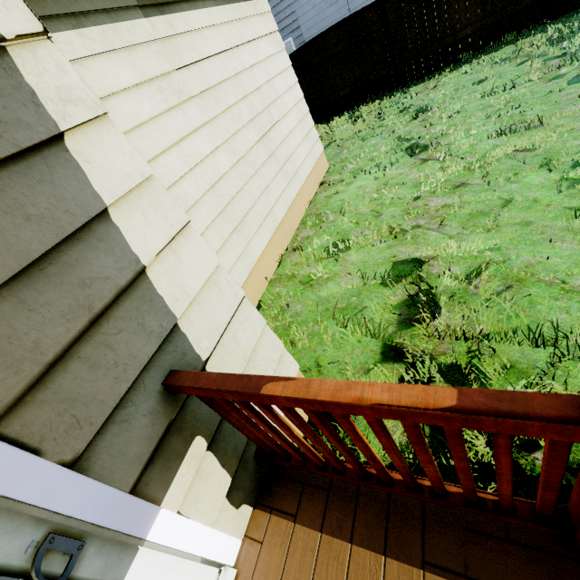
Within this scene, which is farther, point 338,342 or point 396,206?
point 396,206

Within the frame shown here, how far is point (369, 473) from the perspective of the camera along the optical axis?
4.25ft

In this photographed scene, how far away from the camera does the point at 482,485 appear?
4.83 ft

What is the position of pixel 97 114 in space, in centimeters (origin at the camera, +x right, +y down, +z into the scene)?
(-71, -65, 107)

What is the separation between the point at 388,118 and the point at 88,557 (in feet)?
26.2

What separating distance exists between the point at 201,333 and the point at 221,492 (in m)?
0.76

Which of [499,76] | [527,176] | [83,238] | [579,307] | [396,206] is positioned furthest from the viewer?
[499,76]

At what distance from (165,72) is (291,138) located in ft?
7.83

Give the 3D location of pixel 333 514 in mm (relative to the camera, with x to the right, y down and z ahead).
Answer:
(202, 1051, 1358)

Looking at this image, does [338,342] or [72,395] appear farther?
[338,342]

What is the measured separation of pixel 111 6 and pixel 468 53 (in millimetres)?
8468

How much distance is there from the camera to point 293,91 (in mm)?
4973

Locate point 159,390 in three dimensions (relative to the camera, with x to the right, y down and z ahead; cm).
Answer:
(-53, 40, 117)

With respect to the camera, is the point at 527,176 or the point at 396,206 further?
the point at 396,206

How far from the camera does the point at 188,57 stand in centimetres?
299

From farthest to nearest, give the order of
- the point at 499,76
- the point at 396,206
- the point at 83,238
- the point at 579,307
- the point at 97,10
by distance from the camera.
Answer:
the point at 499,76
the point at 396,206
the point at 97,10
the point at 579,307
the point at 83,238

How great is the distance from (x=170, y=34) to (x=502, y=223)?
11.9 ft

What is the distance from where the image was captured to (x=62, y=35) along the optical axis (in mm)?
2014

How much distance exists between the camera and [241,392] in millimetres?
957

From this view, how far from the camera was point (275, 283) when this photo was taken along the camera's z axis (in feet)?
12.2

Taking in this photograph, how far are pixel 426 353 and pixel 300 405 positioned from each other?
5.17 feet

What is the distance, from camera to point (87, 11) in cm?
218

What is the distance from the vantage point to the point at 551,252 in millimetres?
2258
